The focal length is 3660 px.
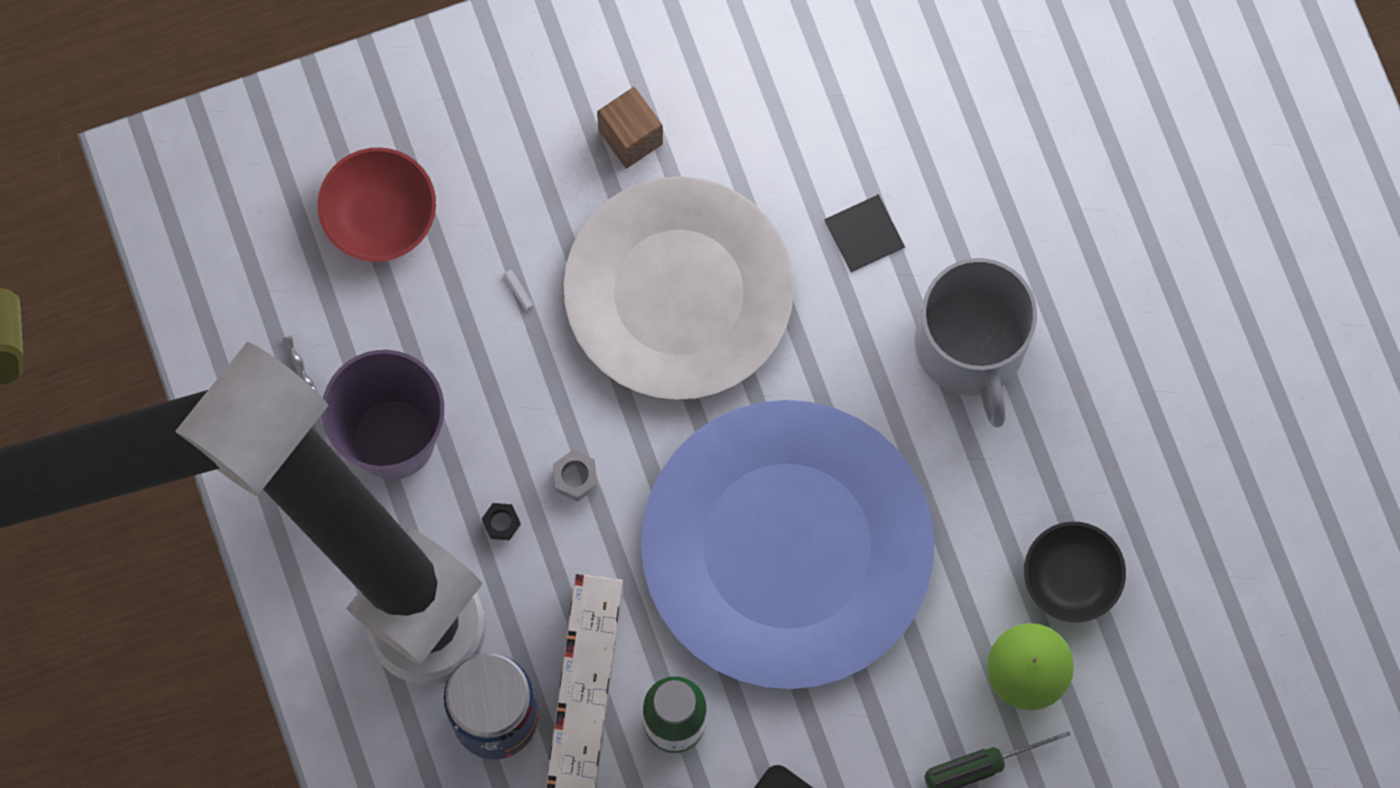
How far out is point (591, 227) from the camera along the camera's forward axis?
282.7cm

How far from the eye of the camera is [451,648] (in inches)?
107.76

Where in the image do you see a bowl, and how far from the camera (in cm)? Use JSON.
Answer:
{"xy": [1074, 571], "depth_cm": 278.5}

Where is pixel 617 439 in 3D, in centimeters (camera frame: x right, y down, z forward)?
(-6.3, 3.5, 280.9)

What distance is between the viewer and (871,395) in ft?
9.245

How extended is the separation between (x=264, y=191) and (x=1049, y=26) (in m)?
0.629

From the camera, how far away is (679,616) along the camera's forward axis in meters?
2.766

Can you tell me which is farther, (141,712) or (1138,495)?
(141,712)

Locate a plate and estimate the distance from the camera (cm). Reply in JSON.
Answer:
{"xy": [678, 287], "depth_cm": 283.2}

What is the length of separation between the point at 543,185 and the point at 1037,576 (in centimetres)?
48.9

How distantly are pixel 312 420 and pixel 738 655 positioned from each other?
533 mm

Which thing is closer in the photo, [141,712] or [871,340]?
[871,340]

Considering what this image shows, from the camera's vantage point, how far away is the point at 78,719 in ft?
11.533

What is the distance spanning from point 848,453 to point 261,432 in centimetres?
62.0

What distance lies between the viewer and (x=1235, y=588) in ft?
9.143

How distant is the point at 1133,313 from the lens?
2834 mm

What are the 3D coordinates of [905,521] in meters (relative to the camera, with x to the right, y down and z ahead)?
(0.156, 0.097, 2.784)

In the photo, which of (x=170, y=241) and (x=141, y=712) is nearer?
(x=170, y=241)

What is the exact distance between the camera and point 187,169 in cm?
285.4
